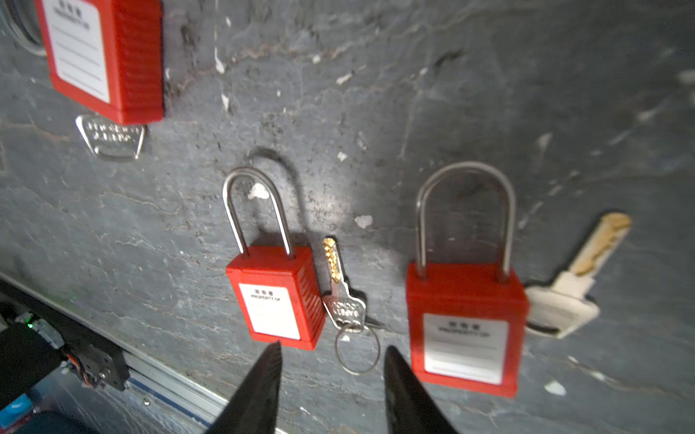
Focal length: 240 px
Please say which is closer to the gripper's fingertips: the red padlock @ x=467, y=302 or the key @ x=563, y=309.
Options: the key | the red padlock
the red padlock
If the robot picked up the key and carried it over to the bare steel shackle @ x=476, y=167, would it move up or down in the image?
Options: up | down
up
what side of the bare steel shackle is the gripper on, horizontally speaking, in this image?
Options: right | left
left
